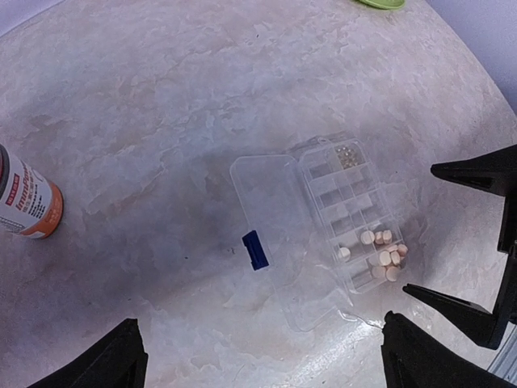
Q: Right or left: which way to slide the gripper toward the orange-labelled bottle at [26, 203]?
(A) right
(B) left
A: B
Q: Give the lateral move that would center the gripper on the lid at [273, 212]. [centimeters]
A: right by 1.1 centimeters
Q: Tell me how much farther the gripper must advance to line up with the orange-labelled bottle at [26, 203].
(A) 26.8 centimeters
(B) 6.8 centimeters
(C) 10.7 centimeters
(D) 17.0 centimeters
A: B
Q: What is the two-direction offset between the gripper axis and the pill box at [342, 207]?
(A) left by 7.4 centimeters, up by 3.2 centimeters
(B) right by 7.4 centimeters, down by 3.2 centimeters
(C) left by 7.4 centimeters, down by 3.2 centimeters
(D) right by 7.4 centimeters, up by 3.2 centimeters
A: B
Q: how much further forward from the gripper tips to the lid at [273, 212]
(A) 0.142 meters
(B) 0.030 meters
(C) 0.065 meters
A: A
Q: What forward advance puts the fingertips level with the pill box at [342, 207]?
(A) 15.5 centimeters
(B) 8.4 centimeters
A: A
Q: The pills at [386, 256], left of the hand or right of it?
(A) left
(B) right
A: B
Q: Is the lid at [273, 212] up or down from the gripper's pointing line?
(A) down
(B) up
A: A
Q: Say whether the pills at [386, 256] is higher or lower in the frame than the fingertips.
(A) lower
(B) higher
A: B
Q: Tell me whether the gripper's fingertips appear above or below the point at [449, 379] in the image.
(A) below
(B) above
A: B
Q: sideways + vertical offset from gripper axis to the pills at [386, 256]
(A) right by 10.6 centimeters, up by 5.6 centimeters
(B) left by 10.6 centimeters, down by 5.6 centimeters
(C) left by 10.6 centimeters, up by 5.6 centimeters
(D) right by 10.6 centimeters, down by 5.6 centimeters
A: D
